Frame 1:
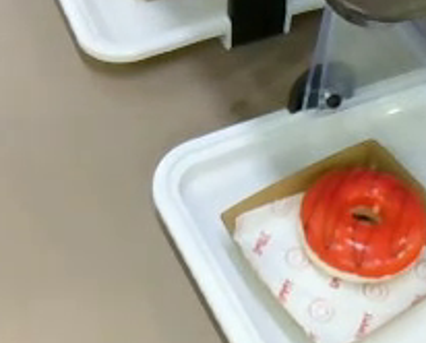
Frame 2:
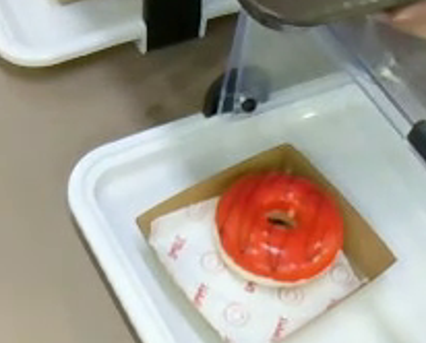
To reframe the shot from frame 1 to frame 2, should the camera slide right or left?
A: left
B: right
B: right
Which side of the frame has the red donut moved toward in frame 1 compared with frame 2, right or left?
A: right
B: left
A: right
